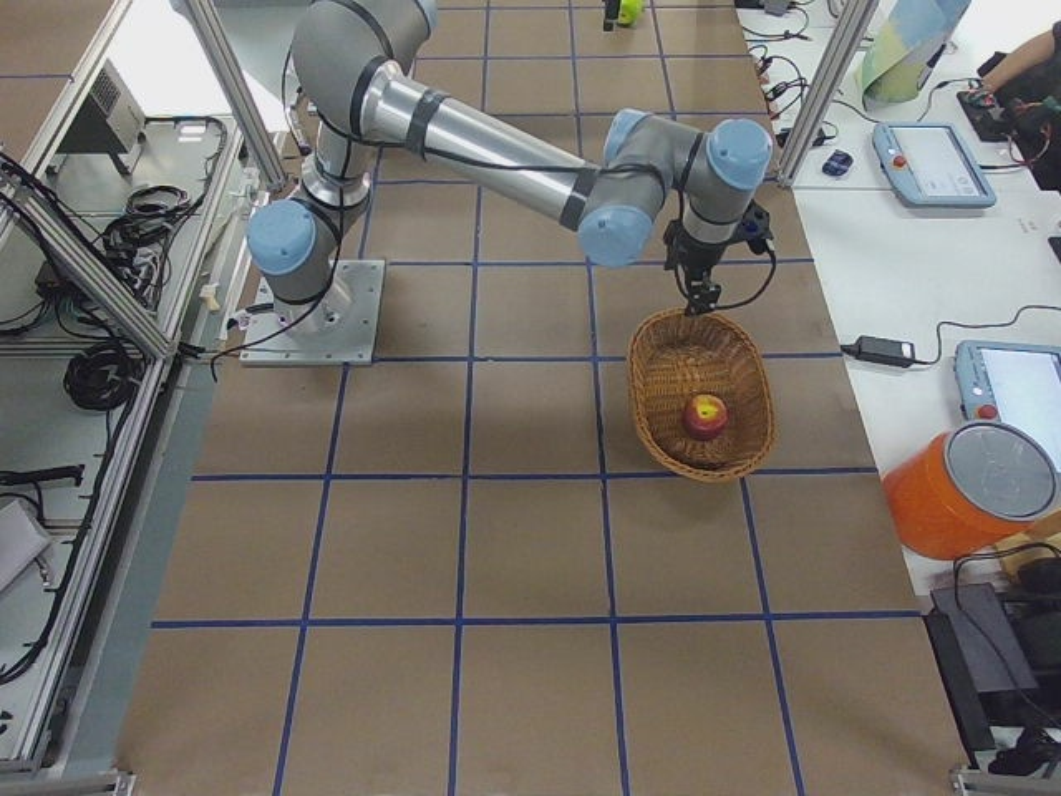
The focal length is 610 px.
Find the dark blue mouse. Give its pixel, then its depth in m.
(839, 163), 1.527 m
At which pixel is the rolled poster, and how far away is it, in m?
(909, 40), 1.486 m
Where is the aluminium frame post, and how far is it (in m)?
(846, 35), 1.102 m
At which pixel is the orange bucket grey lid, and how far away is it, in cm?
(968, 490), 91.0 cm
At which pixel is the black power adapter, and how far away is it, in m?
(869, 349), 1.257 m
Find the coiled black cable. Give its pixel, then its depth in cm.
(100, 377), 199.5 cm
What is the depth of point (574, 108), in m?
1.559
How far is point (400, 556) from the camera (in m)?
1.000
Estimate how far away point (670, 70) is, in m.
1.629
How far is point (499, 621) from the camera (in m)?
0.949
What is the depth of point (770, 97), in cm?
162.7
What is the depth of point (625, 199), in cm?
68.1
